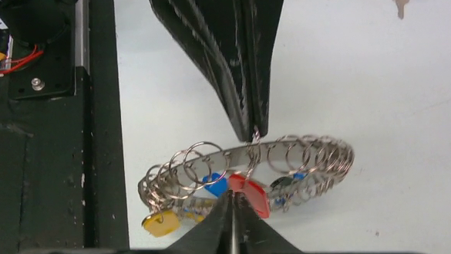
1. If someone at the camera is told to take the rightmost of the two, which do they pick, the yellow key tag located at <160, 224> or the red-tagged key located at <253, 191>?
The red-tagged key.
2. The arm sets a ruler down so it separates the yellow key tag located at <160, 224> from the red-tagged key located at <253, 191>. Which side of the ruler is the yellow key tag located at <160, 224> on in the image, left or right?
Left.
